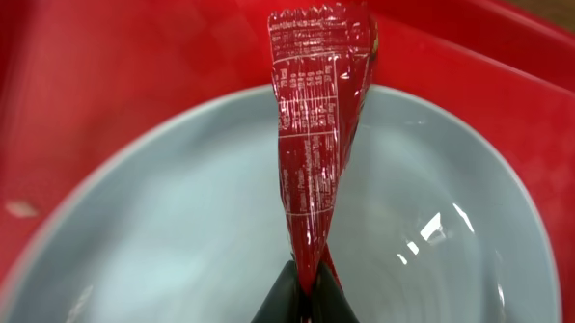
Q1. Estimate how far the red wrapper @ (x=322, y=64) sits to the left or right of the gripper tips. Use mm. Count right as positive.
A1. 5

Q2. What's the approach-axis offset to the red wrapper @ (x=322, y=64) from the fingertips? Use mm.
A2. 33

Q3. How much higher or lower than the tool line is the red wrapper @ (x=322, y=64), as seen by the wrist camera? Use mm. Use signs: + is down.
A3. -58

